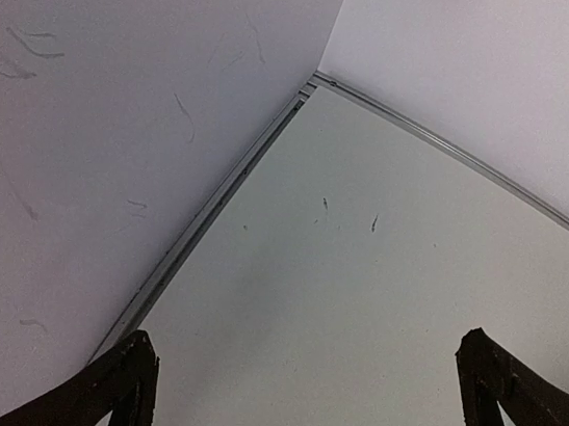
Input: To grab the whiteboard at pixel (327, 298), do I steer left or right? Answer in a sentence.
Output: I'd say right.
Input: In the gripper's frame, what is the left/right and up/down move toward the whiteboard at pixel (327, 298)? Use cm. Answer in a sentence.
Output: Move 2cm to the right and 17cm down.
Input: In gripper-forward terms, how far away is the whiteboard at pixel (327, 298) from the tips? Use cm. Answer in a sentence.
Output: The whiteboard at pixel (327, 298) is 19cm ahead.
